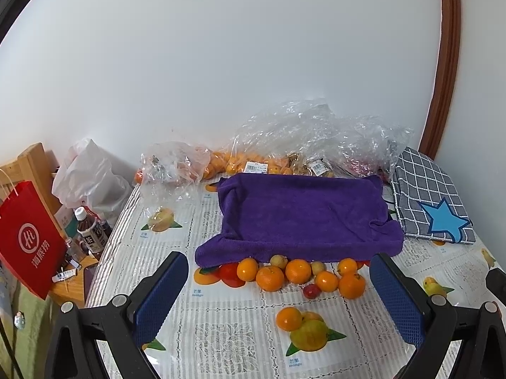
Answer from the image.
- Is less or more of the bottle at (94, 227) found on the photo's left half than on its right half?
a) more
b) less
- a)
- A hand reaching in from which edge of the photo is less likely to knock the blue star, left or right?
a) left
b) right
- a)
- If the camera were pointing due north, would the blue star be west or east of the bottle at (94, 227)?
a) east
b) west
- a)
